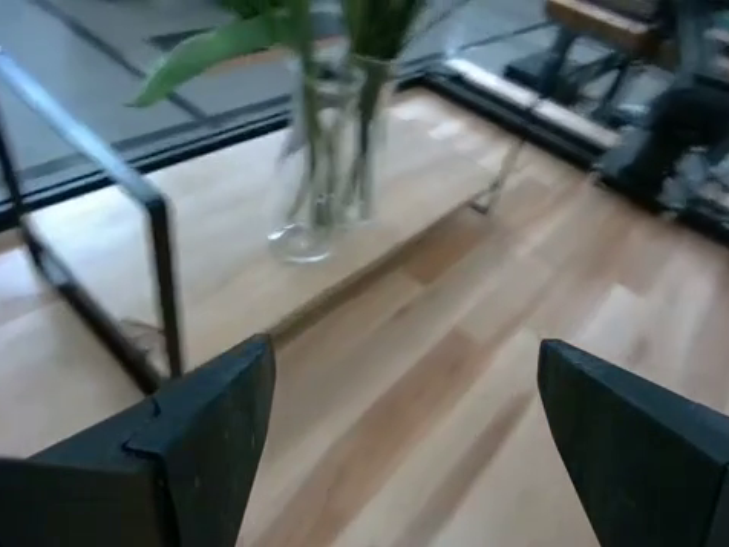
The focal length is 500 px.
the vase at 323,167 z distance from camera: 35.9 cm
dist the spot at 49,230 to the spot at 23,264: 5.3 cm
